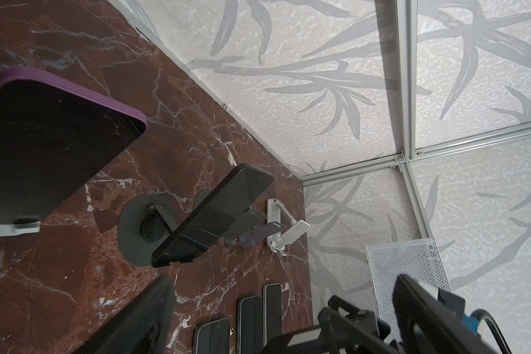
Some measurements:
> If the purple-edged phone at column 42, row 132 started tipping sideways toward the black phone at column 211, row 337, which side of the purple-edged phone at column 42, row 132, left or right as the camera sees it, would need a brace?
right
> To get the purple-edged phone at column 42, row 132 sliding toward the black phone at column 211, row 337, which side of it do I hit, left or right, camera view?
left
